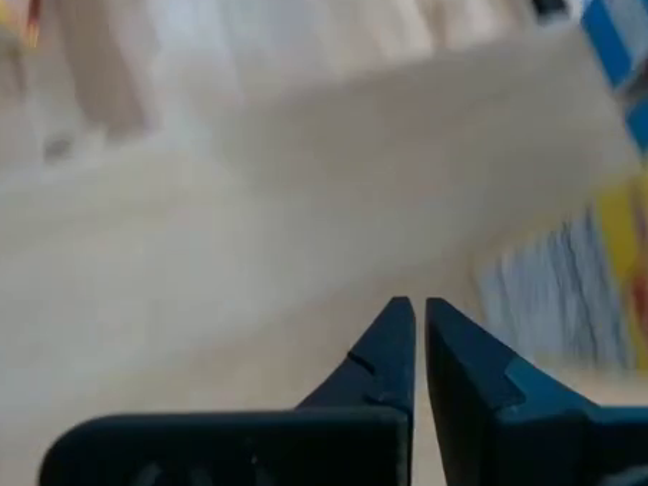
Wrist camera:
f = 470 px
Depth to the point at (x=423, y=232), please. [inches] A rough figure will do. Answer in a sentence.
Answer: Measured from the camera, the point at (x=423, y=232) is 8 inches away.
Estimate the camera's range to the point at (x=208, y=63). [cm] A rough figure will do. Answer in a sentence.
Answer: The distance between the lens and the point at (x=208, y=63) is 38 centimeters.
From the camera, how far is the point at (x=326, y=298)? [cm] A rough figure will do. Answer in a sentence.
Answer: The point at (x=326, y=298) is at a depth of 19 centimeters.
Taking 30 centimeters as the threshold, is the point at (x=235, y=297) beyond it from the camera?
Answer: nope
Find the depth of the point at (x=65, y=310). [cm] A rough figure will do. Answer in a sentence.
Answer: The point at (x=65, y=310) lies at roughly 20 centimeters from the camera.
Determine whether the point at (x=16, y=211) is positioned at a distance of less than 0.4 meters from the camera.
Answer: yep
